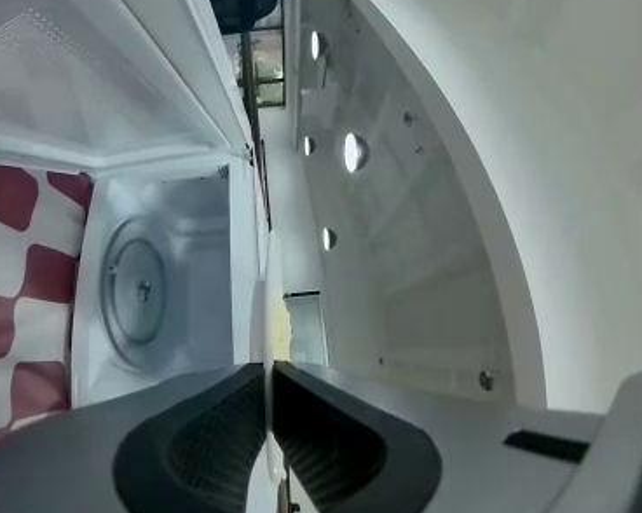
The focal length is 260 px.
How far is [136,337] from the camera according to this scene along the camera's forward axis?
1.051 ft

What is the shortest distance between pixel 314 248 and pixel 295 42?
439.3 cm

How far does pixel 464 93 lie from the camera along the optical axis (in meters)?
1.52

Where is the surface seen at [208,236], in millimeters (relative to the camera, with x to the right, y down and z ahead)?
(-237, -41, 522)

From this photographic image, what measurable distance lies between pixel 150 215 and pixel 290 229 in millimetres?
5466

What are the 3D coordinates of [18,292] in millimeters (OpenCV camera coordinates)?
(-299, 46, 160)

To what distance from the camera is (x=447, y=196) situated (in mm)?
3249

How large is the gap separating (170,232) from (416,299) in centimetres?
435.0

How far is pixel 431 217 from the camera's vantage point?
11.978 ft

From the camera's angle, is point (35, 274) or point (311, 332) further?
point (311, 332)

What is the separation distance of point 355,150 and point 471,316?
2.47 metres

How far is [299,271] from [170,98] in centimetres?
571.9

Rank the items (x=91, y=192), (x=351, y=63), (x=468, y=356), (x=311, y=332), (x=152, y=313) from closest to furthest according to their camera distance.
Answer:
(x=91, y=192) → (x=152, y=313) → (x=468, y=356) → (x=351, y=63) → (x=311, y=332)

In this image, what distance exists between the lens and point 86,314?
0.23 m

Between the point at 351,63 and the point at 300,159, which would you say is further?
the point at 300,159

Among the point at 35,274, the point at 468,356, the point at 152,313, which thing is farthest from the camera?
the point at 468,356

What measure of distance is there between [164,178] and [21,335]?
26.7cm

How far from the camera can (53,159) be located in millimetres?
168

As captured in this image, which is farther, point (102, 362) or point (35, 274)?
point (102, 362)

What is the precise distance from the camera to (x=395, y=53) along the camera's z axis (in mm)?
1782

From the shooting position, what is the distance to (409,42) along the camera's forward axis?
1640 mm

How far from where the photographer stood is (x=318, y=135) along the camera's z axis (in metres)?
5.65

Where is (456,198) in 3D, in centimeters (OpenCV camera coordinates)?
(165.9, -67.6, 311.8)
